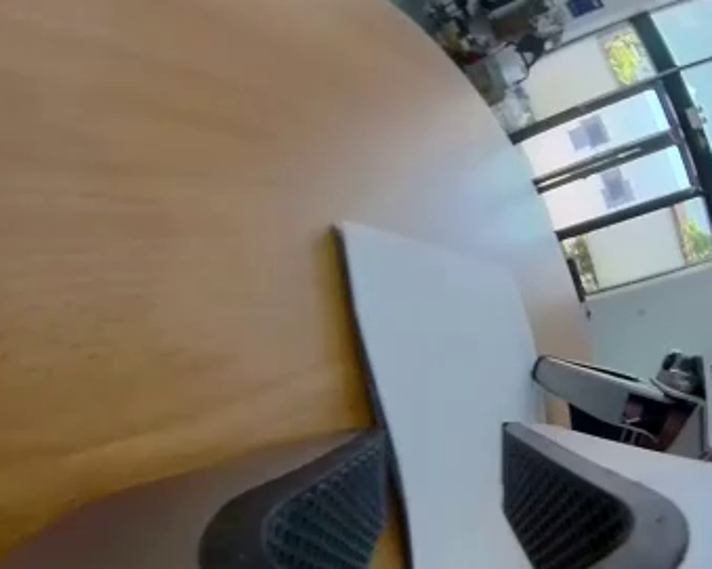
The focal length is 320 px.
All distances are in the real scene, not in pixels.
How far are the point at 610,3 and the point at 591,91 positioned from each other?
1.173m

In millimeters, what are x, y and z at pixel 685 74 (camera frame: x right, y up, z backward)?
(3735, 2586, -1996)

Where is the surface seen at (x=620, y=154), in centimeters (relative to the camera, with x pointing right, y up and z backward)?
(320.3, 166.4, -285.6)

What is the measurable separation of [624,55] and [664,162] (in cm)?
148.9

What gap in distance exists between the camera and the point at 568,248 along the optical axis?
359.1 cm

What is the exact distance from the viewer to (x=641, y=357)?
298.9 cm

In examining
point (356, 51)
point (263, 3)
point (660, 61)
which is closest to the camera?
point (263, 3)

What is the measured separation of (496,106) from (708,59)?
287.8cm

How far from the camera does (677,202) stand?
8.255 feet

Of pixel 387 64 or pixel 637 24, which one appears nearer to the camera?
pixel 387 64

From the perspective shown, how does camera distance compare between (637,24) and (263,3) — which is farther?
(637,24)

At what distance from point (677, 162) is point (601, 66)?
62.44 inches

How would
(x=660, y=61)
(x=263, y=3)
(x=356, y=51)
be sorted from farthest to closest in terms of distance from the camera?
(x=660, y=61) → (x=356, y=51) → (x=263, y=3)

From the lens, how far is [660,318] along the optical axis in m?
2.752

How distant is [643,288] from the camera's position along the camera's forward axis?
2.837 m

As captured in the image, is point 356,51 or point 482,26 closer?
point 356,51

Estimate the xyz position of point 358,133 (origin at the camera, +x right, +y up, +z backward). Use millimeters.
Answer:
(-2, 87, -175)

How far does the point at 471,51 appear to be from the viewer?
3.133 m

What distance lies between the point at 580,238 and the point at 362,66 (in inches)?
173.54

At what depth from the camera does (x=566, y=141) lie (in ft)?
10.735

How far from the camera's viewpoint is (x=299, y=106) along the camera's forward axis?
5.73 inches

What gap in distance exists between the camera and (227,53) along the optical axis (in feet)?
0.396

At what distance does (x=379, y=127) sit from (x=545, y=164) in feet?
14.451
